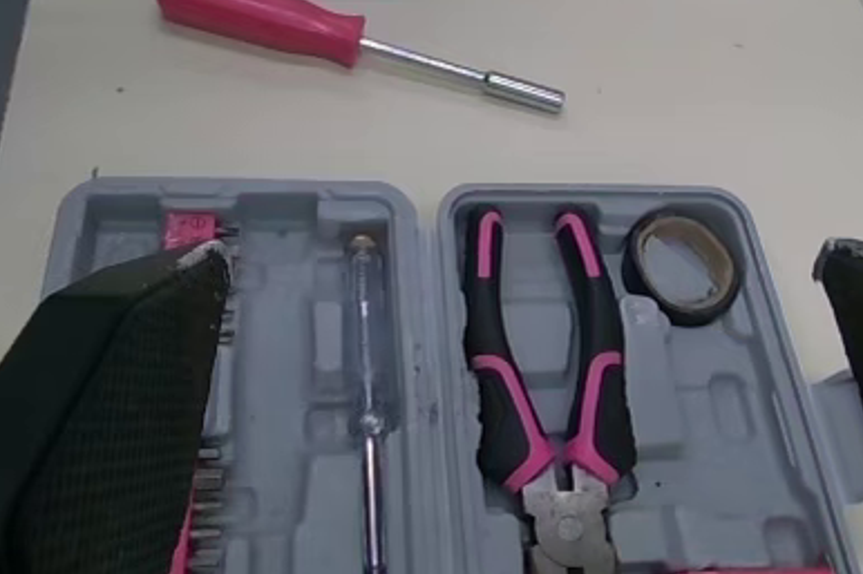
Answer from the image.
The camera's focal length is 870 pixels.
* **the tape roll width across:** 0.04 meters
* **camera range to the tape roll:** 0.32 meters
